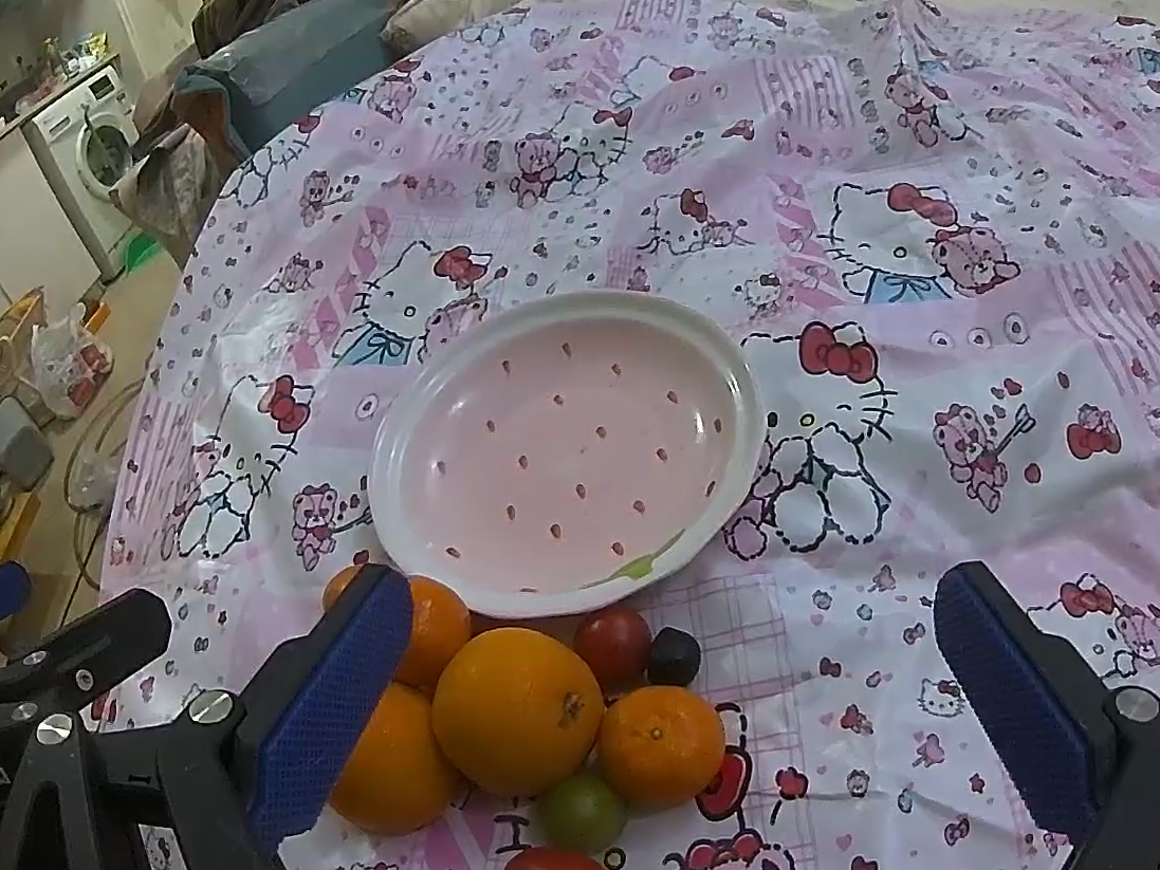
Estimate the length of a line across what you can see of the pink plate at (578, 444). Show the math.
Actual span ≈ 19.5 cm
Edge pixels: (384, 544), (744, 363)
Apparent span = √((744 − 384)² + (544 − 363)²) = 403 px
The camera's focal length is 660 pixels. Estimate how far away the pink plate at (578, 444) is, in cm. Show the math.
Depth = focal length × actual span ÷ apparent span = 660 × 19.5 ÷ 403 = 31.9 cm
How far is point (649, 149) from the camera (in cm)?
51.7
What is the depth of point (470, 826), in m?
0.19
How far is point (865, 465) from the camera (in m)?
0.28
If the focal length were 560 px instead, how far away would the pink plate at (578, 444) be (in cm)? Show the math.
Depth = focal length × actual span ÷ apparent span = 560 × 19.5 ÷ 403 = 27.1 cm
